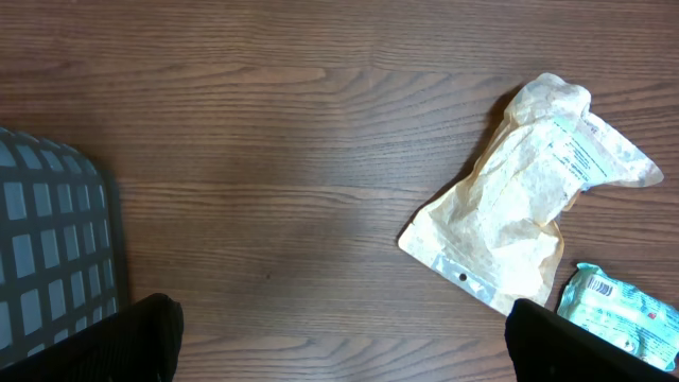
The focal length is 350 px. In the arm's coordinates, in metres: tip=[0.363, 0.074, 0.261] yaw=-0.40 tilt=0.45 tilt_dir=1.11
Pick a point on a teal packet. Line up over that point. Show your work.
Teal packet: at (605, 306)
Going straight down, the gripper lands at: (332, 221)
Error right in the image ≈ 0.279 m
Error up in the image ≈ -0.082 m
Image right, in the arm's axes = (cos(yaw), sin(yaw)) = (cos(-0.40), sin(-0.40)) = (0.921, -0.389)
Image up, in the arm's axes = (-sin(yaw), cos(yaw)) = (0.389, 0.921)
Move = error right × image right + error up × image up = 0.279 × (0.921, -0.389) + (-0.082) × (0.389, 0.921) = (0.225, -0.184) m
Goal = tip + move = (0.363, 0.074) + (0.225, -0.184) = (0.588, -0.110) m
Distance to move = √(0.225² + (-0.184)²) = 0.291 m
Already lined up (within 0.02 m)? 0.291 ≥ 0.02, so no
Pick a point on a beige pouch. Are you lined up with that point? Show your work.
Beige pouch: at (482, 235)
Going straight down, the gripper lands at: (332, 221)
Error right in the image ≈ 0.144 m
Error up in the image ≈ -0.007 m
Image right, in the arm's axes = (cos(yaw), sin(yaw)) = (cos(-0.40), sin(-0.40)) = (0.921, -0.389)
Image up, in the arm's axes = (-sin(yaw), cos(yaw)) = (0.389, 0.921)
Move = error right × image right + error up × image up = 0.144 × (0.921, -0.389) + (-0.007) × (0.389, 0.921) = (0.130, -0.062) m
Goal = tip + move = (0.363, 0.074) + (0.130, -0.062) = (0.493, 0.012) m
Distance to move = √(0.130² + (-0.062)²) = 0.144 m
Lined up (within 0.02 m)? 0.144 ≥ 0.02, so no
